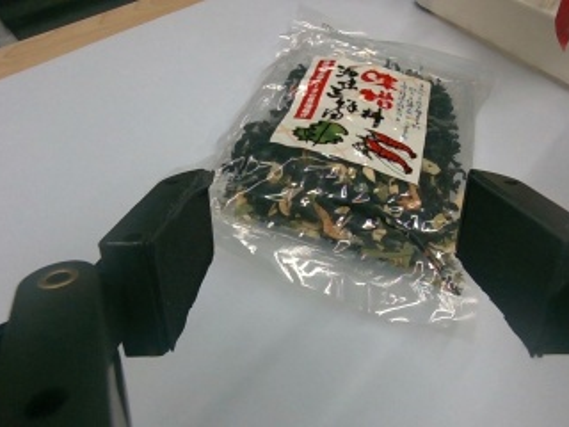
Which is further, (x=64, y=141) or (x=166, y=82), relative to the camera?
(x=166, y=82)

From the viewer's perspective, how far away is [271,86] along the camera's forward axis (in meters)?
0.300

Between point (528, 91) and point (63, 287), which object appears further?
point (528, 91)

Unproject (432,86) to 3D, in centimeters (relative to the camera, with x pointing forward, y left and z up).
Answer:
(31.3, -12.4, 10.6)

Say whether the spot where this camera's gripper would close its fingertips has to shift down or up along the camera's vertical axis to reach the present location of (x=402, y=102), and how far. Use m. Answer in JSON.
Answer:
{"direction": "up", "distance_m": 0.080}

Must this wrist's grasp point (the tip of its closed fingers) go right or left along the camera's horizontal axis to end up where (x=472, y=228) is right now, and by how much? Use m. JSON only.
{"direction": "right", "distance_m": 0.036}

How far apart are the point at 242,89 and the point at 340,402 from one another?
0.811ft

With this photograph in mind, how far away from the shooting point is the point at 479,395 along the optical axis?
7.55 inches

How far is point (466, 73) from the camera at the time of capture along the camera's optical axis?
33.6 centimetres

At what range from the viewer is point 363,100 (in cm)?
28.4

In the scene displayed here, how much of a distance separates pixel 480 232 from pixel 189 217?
71 mm

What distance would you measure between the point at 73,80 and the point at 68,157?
0.087 m

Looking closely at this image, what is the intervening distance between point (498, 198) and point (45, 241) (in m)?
0.245

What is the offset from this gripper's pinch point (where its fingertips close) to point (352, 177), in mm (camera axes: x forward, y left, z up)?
(132, -31, 18)

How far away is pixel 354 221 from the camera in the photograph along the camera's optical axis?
0.228m

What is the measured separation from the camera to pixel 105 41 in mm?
357

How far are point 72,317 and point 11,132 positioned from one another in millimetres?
284

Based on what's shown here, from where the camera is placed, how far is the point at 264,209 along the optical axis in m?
0.233

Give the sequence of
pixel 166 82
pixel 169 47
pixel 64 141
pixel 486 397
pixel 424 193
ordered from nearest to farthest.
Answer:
pixel 486 397, pixel 424 193, pixel 64 141, pixel 166 82, pixel 169 47

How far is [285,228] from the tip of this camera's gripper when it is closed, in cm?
12.2

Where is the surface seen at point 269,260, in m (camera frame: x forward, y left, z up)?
(0.222, 0.008, -0.027)

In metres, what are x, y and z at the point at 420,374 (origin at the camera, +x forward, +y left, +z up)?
(0.197, -0.071, -0.084)

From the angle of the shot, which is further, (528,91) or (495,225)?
(528,91)

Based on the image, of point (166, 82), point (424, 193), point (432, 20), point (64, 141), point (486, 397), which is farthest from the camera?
point (432, 20)

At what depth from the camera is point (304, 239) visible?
0.225 meters

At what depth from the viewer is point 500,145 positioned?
299 millimetres

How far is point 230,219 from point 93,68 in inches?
8.15
